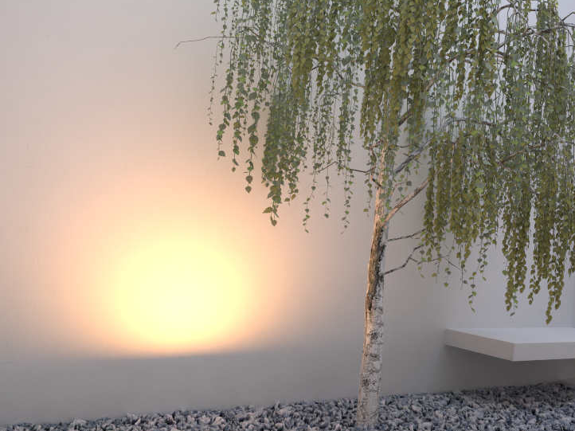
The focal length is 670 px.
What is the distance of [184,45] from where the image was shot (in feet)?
12.0

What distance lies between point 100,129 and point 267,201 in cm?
87

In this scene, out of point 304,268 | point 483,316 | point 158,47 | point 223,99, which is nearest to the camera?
point 223,99

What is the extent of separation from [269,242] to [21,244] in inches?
44.8

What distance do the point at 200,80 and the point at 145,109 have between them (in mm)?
313

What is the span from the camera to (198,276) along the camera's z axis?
3.66 m

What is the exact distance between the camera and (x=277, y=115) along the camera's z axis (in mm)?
3113

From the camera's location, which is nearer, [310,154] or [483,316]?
[310,154]

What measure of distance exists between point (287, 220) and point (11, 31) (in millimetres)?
1524

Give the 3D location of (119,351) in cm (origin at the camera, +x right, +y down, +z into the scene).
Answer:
(-78, 66, 352)

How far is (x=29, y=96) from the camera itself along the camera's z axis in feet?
11.2

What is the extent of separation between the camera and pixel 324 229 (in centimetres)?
392

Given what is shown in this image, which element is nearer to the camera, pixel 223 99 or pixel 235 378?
pixel 223 99

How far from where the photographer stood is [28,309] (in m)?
3.38

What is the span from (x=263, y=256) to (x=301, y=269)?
234 millimetres

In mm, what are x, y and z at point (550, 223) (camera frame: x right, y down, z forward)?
(1056, 29, 2584)

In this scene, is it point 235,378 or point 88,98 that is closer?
point 88,98

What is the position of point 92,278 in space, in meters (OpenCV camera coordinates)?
(-0.89, 0.30, 3.48)

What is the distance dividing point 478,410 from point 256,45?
7.86 feet

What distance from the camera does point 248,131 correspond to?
3401 mm

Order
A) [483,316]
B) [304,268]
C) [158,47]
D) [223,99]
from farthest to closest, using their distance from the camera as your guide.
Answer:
[483,316] → [304,268] → [158,47] → [223,99]

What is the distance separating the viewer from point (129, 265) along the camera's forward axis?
3542 millimetres

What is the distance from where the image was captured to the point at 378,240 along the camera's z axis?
3434mm
